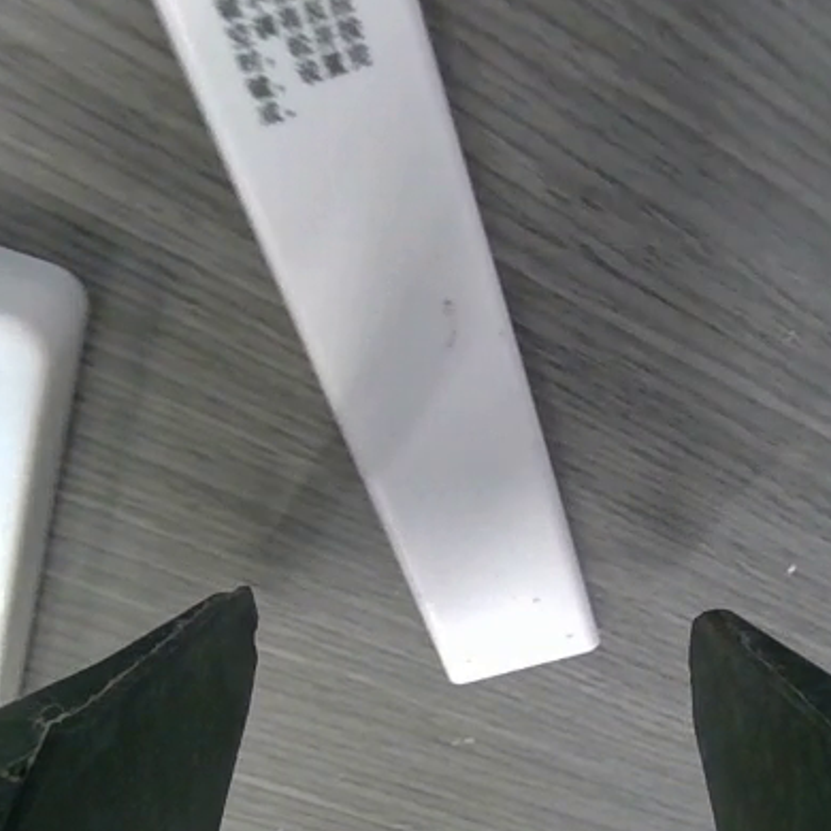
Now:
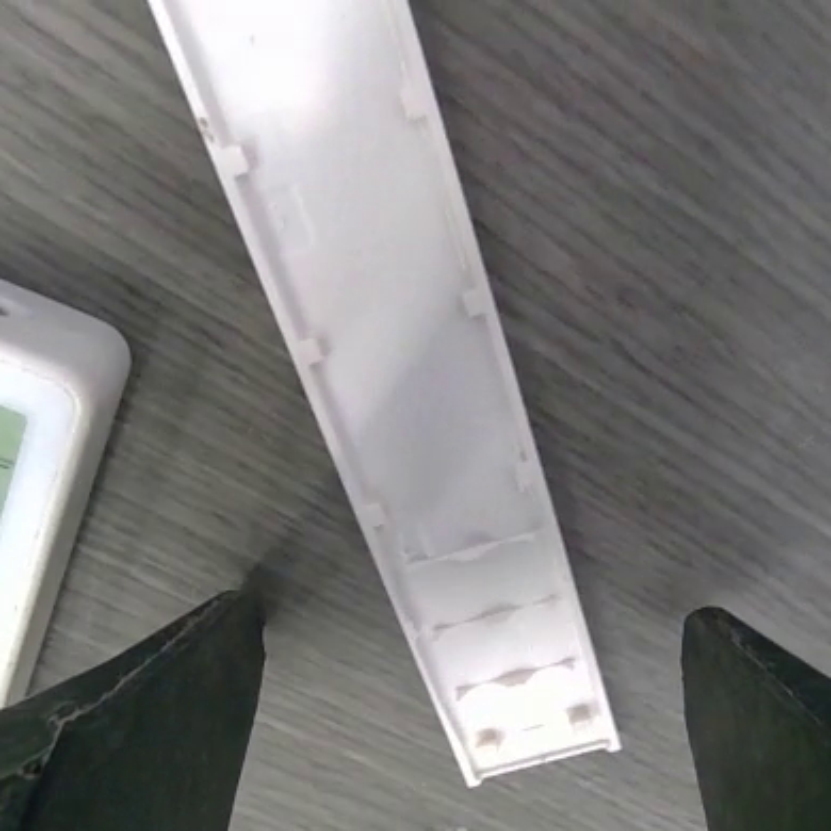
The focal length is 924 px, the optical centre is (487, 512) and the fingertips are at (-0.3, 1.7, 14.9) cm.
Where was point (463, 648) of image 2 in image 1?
[452, 573]
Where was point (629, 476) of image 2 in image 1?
[608, 383]
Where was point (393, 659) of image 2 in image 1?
[386, 582]
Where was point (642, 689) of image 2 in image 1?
[637, 595]
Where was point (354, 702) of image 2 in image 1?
[352, 625]
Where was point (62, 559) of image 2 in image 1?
[43, 507]
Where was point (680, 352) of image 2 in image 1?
[653, 252]
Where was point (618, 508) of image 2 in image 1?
[600, 417]
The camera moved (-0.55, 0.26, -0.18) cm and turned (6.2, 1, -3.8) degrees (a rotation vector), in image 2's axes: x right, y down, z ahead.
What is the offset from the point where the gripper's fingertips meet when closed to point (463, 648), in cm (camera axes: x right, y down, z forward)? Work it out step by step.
Match in image 1: (452, 573)
Lens distortion: small
Corrected for the turn = (452, 573) rotated by (-6.2, -1, 3.8) degrees = (428, 672)
Shift in x = 428 - 463 = -35 px
Pixels from centre = 428 - 487 = -59 px
Depth = (focal length × move right - pixels from centre × move ahead) / shift = (924 × (-0.55) - (-59) × (-0.18)) / (-35) = (-508.2 - 10.62) / (-35) = -518.82 / (-35) = 14.8 cm
Right of the camera = (x - centre x) × depth / focal length = (463 - 487) × 14.8 / 924 = -0.4 cm
Down from the camera = (y - centre y) × depth / focal length = (648 - 512) × 14.8 / 924 = 2.2 cm
From the fingertips = (right, down, depth) - fingertips = (-0.4, 2.2, 14.8) - (-0.3, 1.7, 14.9) = (-0.1, 0.5, -0.1) cm
Between the fingers? yes
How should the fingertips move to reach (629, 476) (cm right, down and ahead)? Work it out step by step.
Match in image 1: (608, 383)
Lens distortion: small
Corrected for the turn = (608, 383) rotated by (-6.2, -1, 3.8) degrees = (596, 492)
Shift in x = 596 - 629 = -33 px
Pixels from centre = 596 - 487 = 109 px
Depth = (focal length × move right - pixels from centre × move ahead) / shift = (924 × (-0.55) - 109 × (-0.18)) / (-33) = (-508.2 - (-19.62)) / (-33) = -488.58 / (-33) = 14.8 cm
Right of the camera = (x - centre x) × depth / focal length = (629 - 487) × 14.8 / 924 = 2.3 cm
Down from the camera = (y - centre y) × depth / focal length = (476 - 512) × 14.8 / 924 = -0.6 cm
From the fingertips = (right, down, depth) - fingertips = (2.3, -0.6, 14.8) - (-0.3, 1.7, 14.9) = (2.6, -2.3, -0.1) cm
Between the fingers? no
